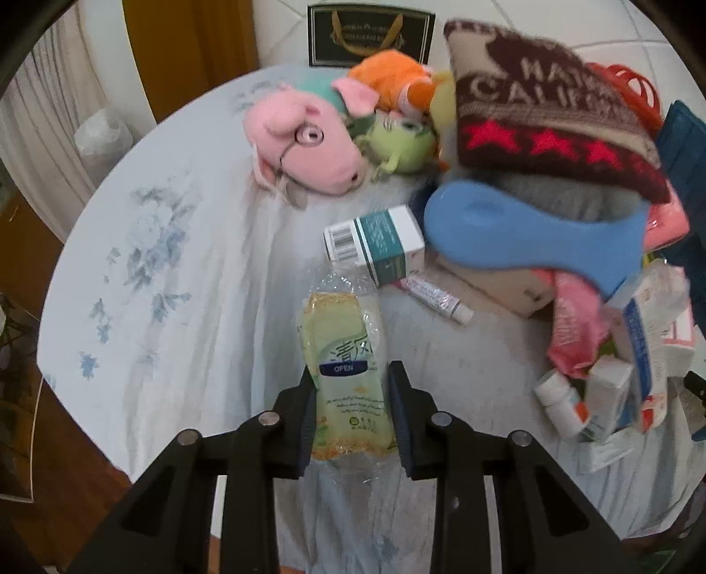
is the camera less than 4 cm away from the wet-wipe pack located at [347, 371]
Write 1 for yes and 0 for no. 0
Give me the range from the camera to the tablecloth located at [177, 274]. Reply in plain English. Depth: 19.2 cm.
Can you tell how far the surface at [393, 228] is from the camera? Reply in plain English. Looks like 16.2 cm.
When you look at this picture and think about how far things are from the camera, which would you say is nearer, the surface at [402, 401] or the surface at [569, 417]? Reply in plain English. Should be the surface at [402, 401].
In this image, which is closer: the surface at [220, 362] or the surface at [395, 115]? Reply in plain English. Should be the surface at [220, 362].
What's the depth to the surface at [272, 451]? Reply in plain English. Estimated at 6.7 cm.
